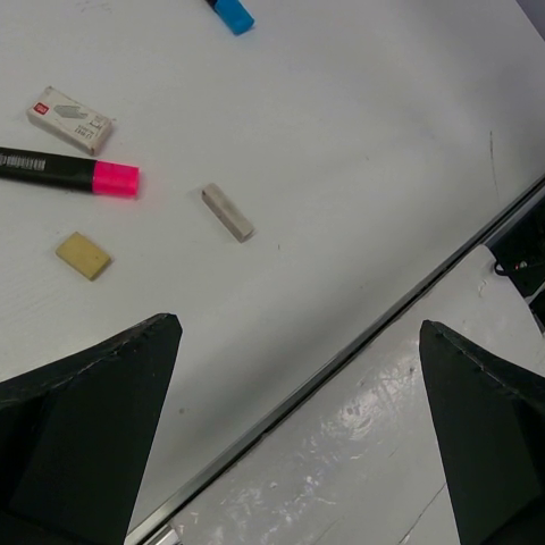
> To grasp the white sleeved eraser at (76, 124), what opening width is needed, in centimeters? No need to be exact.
3 cm
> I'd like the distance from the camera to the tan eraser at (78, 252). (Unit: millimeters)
333 mm
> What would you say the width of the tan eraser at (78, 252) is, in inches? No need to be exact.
1 in
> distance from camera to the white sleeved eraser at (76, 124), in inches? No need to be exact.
14 in
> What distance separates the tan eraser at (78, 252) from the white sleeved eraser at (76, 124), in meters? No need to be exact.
0.11 m
